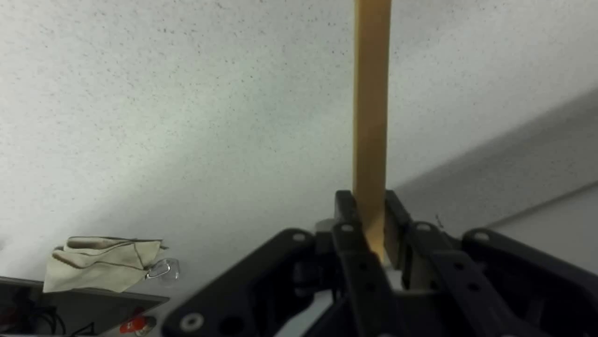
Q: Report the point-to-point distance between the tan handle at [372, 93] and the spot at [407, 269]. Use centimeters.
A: Approximately 7.1cm
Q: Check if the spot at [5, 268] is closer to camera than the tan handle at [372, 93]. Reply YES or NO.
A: NO
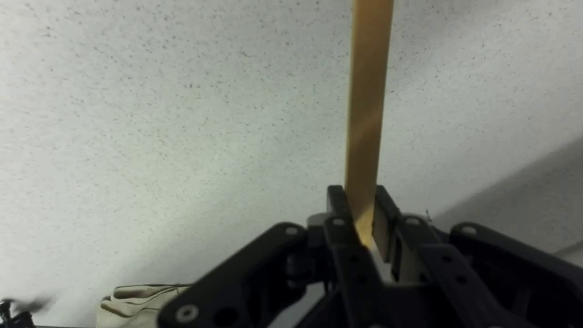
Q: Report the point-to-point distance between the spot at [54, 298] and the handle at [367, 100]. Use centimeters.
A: Approximately 57.4cm
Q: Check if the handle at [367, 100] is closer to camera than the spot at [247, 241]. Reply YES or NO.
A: YES
